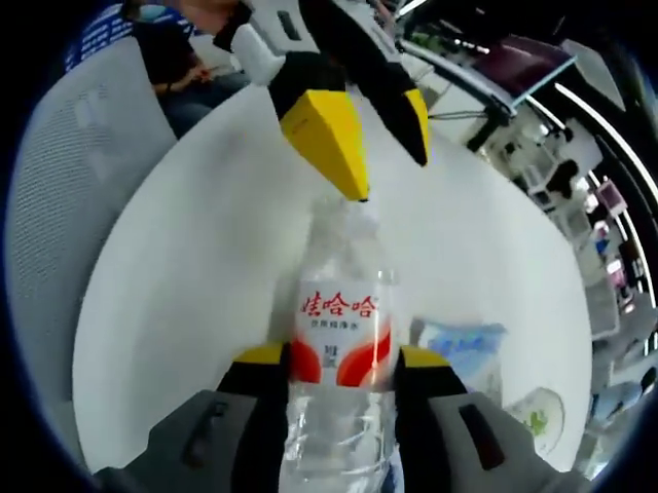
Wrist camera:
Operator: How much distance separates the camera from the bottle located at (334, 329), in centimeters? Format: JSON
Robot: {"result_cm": 8.8}
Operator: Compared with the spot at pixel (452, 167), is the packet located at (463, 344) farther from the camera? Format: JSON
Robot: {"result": false}
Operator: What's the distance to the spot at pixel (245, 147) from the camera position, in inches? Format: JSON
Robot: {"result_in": 7.5}
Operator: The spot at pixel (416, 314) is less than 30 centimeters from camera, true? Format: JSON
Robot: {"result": true}
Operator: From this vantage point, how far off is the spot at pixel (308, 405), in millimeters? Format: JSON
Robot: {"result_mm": 74}
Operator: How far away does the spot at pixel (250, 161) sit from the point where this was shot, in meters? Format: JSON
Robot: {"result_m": 0.183}
